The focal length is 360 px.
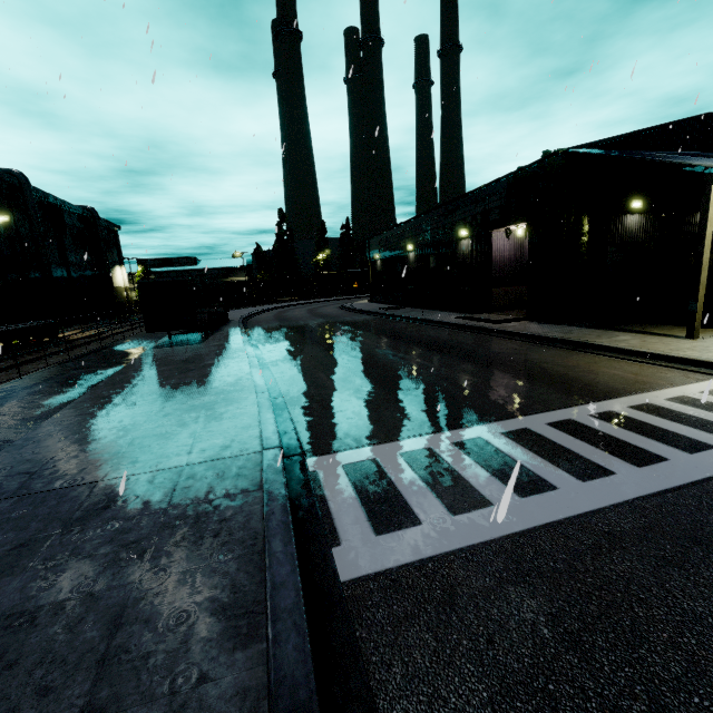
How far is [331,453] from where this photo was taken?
6574 mm

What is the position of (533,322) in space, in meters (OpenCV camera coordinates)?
(9.29, -1.79, 18.77)

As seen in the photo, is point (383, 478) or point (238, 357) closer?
point (383, 478)

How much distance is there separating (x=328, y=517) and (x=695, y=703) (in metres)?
3.60

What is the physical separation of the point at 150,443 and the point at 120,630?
437cm

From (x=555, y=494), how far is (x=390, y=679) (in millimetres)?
3329

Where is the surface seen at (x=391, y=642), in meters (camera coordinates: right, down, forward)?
(0.30, 2.48, 3.09)

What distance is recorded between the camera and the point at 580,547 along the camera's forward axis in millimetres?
3965

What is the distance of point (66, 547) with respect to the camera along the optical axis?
13.8 ft

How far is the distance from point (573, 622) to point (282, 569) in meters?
2.70

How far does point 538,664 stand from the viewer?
2.83 m

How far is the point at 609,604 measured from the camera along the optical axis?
10.8ft

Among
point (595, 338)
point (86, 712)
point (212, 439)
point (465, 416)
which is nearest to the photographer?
point (86, 712)

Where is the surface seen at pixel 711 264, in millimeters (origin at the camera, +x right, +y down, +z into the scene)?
(17993, -4661, 18078)

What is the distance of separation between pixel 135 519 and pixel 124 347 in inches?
911

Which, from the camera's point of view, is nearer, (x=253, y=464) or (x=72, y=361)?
(x=253, y=464)

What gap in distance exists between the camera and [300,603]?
3199 millimetres

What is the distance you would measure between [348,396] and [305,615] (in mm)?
6814

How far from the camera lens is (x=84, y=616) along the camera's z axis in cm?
326

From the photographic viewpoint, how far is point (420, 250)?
31.1 meters

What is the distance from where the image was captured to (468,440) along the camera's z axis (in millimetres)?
6691

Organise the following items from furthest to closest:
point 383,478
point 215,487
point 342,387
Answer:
point 342,387
point 383,478
point 215,487
